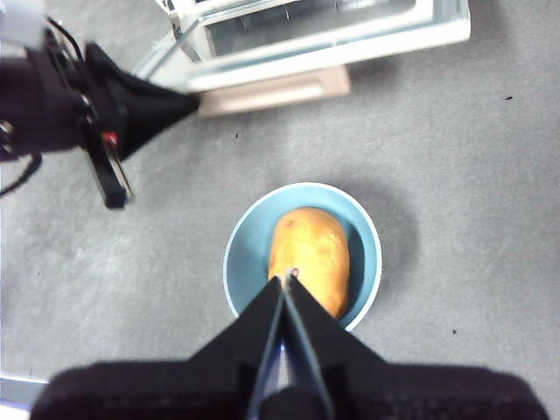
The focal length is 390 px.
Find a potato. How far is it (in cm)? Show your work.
Position in the image: (308, 255)
Edges: (271, 254), (349, 266)
Size in pixels = √((349 − 271)² + (266 − 254)²) = 79 px
True size ≈ 5.7 cm
Distance = focal length × true size / size in pixels = 390 × 5.7 / 79 = 28.1 cm
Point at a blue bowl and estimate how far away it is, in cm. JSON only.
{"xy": [245, 262], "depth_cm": 32.0}
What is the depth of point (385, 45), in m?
0.255
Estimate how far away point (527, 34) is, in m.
0.326
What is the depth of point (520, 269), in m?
0.278
